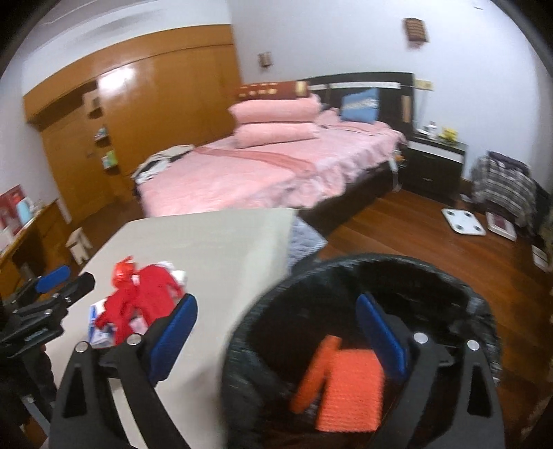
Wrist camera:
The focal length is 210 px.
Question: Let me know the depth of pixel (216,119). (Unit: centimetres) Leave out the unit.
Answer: 303.7

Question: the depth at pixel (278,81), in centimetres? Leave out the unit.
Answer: 242.1

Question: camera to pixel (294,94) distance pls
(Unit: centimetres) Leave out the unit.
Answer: 117.5

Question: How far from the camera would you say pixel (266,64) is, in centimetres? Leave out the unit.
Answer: 230.3

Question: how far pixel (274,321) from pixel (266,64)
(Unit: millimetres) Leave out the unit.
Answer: 3284

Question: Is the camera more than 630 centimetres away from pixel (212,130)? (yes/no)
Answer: no

